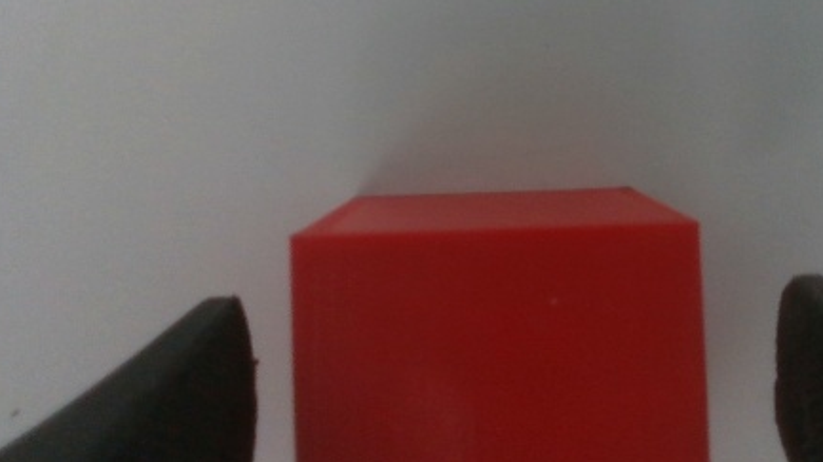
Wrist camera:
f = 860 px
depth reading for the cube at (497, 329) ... 0.13 m
